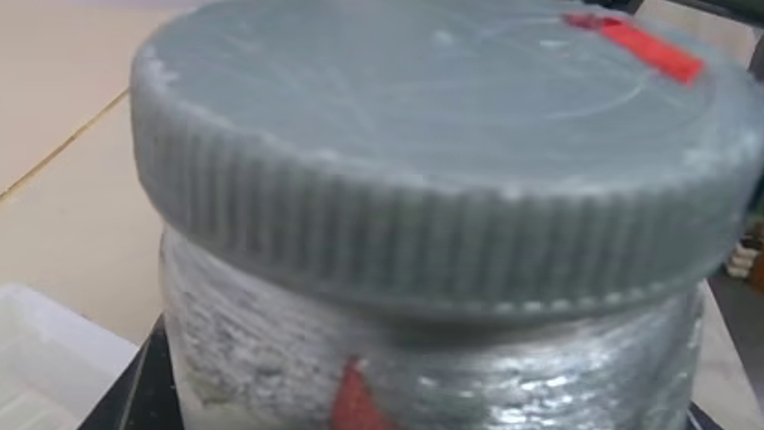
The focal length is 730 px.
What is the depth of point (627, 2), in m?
0.104
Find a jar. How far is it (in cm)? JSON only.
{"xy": [351, 197], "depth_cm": 5.0}
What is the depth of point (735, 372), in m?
0.276
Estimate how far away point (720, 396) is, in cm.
26.8
